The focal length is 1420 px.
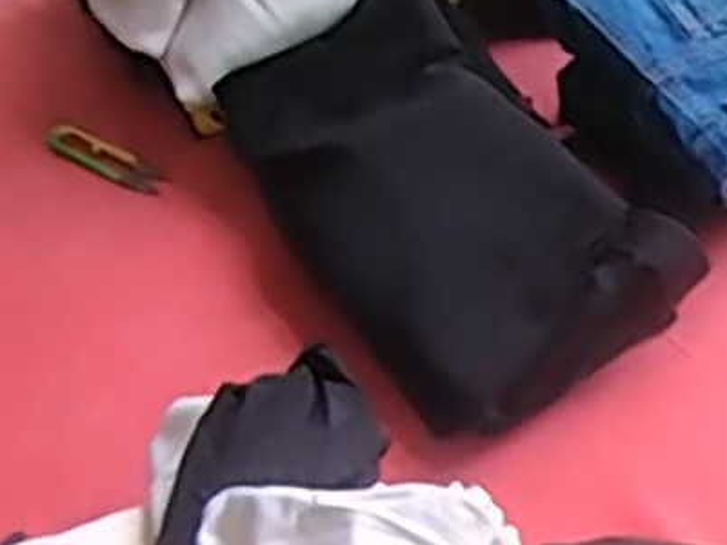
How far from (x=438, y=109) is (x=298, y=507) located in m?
0.39

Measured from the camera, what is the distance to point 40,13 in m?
1.22

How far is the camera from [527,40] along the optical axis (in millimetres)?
1156

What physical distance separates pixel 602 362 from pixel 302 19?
0.38 meters

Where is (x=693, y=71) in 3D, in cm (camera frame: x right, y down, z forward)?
(23.0, -14.0, 96.6)

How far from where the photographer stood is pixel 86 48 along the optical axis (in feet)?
4.01

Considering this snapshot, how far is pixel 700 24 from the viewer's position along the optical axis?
0.99 m

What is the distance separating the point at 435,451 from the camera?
0.96m

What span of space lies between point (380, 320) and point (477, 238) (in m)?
0.09

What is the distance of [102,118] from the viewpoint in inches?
46.95

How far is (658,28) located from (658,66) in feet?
0.12

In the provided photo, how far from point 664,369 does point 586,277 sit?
8.1 cm

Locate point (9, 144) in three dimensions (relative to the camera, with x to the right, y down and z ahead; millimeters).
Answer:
(-275, -101, 1146)

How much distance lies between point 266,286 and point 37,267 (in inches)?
6.75

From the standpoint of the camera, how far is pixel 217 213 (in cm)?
109.9

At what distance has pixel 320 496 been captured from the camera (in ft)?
2.15

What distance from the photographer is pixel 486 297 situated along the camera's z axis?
958mm

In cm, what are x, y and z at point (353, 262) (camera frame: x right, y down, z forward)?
(-0.6, -0.7, 100.9)
